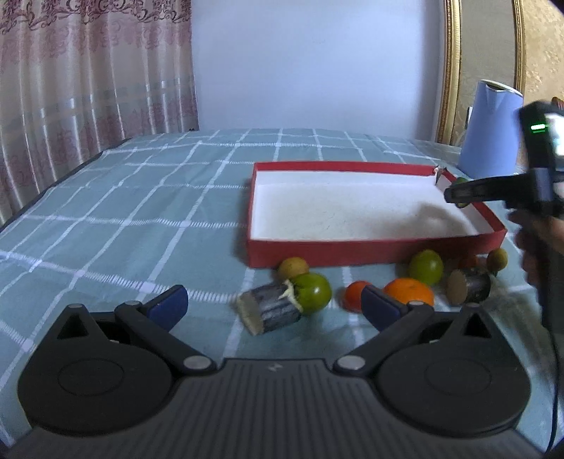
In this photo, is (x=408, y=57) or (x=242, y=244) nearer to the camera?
(x=242, y=244)

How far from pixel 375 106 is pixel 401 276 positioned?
102.6cm

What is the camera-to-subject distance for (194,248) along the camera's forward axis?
26.2 cm

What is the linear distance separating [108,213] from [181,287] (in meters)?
0.273

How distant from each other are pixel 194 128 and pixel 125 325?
144.1 cm

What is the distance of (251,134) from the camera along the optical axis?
2.111 feet

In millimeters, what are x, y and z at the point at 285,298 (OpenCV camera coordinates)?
(6, 50, 170)

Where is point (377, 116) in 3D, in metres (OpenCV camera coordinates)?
(0.451, -0.477, 1.041)

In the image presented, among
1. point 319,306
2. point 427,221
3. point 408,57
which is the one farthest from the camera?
point 408,57

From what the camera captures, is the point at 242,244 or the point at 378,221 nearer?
the point at 242,244

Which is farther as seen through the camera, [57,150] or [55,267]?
[57,150]

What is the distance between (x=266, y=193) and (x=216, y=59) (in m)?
1.121

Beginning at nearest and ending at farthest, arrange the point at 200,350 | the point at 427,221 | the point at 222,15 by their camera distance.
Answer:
the point at 200,350 → the point at 427,221 → the point at 222,15

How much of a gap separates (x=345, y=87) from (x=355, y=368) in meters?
1.187

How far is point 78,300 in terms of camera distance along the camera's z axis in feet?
0.605

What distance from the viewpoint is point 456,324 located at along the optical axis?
0.068 metres

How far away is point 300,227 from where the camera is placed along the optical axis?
291 mm

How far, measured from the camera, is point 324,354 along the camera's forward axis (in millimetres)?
161

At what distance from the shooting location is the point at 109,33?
0.644 metres

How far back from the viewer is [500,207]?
1.129 feet

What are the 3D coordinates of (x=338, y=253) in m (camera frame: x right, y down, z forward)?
(0.056, 0.027, 0.229)

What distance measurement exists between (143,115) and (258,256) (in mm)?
1118

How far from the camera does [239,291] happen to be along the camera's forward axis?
0.700 ft
